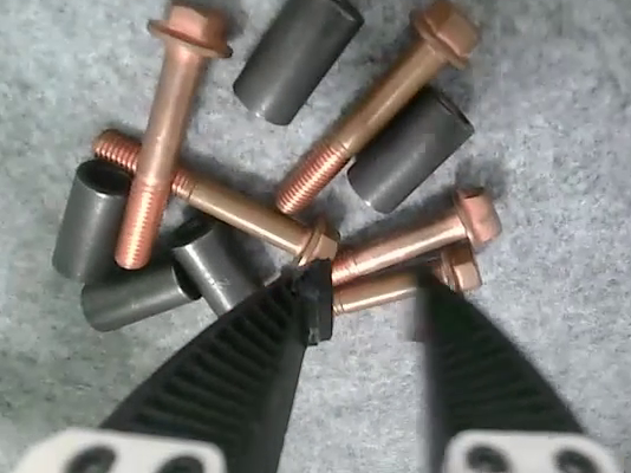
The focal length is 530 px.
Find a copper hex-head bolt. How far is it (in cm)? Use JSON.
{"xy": [447, 41], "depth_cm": 12.8}
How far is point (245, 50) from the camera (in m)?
0.143
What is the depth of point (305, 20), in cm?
12.4
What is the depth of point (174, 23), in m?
0.125
